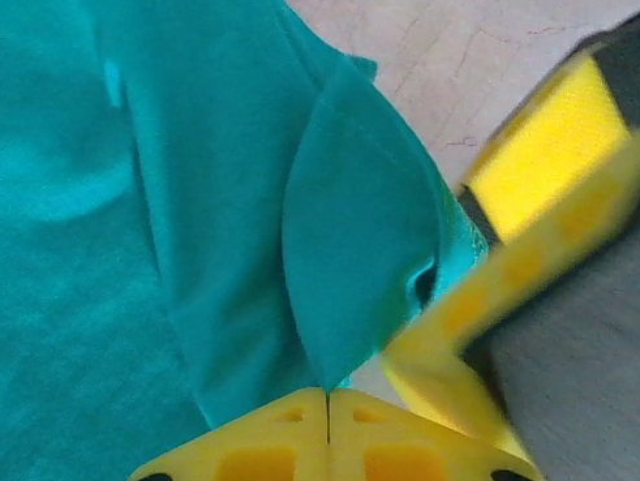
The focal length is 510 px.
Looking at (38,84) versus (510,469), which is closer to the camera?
(510,469)

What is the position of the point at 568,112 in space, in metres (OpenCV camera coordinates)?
(0.056, -0.029, 0.114)

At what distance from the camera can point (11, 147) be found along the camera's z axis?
0.12 meters

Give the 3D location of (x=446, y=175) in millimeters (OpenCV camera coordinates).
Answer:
(46, -24, 185)

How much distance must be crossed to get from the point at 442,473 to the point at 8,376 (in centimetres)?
8.6

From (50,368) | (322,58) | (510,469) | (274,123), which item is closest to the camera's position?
(510,469)

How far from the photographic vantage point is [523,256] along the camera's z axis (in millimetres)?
69

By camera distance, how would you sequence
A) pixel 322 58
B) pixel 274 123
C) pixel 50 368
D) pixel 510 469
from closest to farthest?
1. pixel 510 469
2. pixel 50 368
3. pixel 274 123
4. pixel 322 58

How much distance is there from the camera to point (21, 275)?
0.11 m

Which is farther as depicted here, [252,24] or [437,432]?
[252,24]

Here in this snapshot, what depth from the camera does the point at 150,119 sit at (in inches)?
4.88

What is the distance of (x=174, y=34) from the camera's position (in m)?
0.13

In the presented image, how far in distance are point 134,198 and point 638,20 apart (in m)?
0.12

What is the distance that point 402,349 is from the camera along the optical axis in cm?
8.6

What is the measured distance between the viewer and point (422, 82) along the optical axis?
0.640 ft

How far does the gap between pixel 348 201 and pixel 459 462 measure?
0.07 meters

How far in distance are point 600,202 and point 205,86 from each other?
3.94 inches

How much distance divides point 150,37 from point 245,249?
0.06 m

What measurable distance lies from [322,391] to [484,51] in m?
0.19

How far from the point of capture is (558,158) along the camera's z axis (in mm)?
118

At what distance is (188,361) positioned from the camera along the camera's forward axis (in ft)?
0.39

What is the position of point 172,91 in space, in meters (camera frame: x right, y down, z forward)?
(-0.037, -0.037, 0.127)

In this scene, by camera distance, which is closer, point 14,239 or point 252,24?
point 14,239
